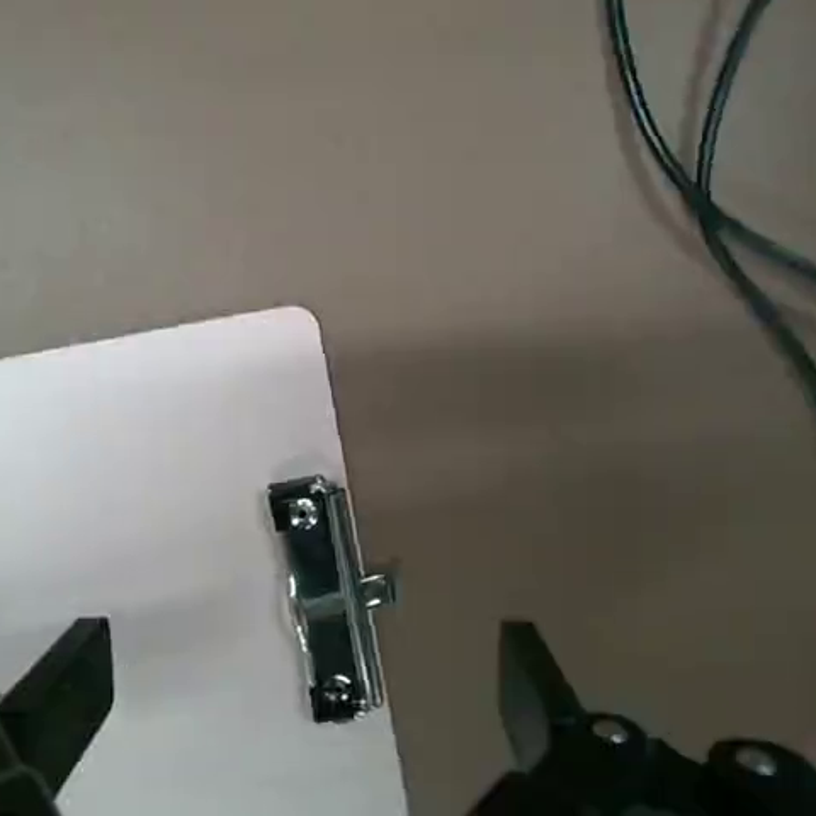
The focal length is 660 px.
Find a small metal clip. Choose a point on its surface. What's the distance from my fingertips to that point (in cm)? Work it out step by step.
Where the fingertips would meet: at (309, 631), depth ≈ 15.6 cm
Small metal clip: at (332, 594), depth ≈ 24.8 cm
Ahead = object depth - fingertip depth = 24.8 - 15.6 = 9.2 cm
Right of the fingertips ≈ 0.4 cm
Down from the fingertips ≈ 1.6 cm
Total distance = √(ahead² + right² + down²) = √(9.2² + 0.4² + 1.6²) = 9.3 cm
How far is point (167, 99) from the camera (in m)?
0.22
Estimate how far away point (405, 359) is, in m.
0.24
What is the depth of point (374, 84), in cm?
22.7
